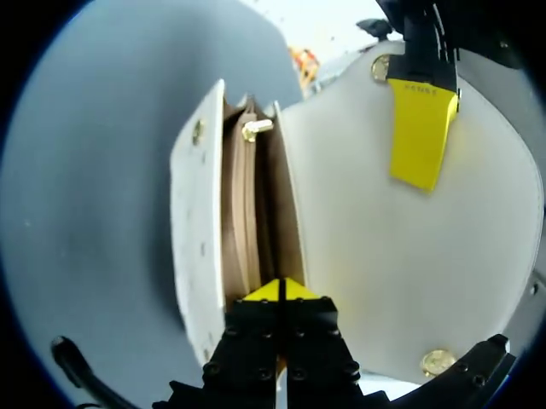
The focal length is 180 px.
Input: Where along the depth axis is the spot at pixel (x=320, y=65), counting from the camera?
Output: 2.415 metres
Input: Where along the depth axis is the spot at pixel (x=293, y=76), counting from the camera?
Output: 0.468 metres
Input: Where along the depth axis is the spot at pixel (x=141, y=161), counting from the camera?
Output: 0.138 metres
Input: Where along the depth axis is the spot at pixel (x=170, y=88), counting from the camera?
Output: 0.161 metres
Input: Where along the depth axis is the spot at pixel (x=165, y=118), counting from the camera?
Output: 0.159 metres
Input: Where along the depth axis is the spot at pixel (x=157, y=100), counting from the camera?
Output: 0.149 metres
